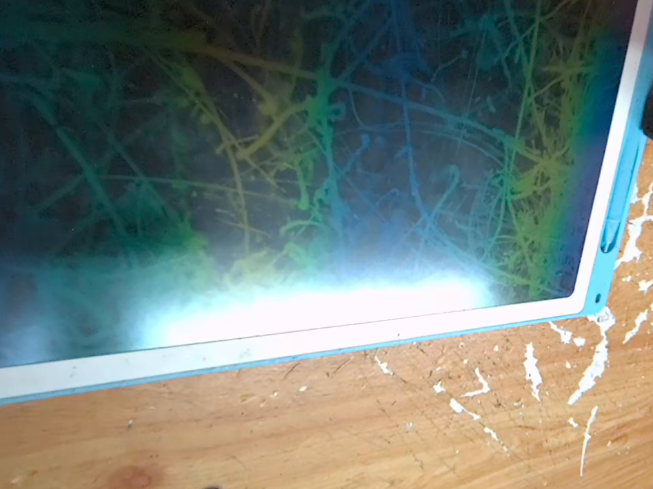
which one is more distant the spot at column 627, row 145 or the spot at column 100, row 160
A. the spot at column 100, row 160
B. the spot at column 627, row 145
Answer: B
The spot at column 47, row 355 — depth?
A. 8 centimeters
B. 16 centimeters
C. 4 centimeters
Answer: B
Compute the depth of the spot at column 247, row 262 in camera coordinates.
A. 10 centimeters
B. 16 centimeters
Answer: B
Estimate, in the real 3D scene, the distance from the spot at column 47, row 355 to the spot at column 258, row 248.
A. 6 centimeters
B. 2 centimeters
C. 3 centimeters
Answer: A
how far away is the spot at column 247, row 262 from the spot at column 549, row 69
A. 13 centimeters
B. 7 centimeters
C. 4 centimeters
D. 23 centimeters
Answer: A
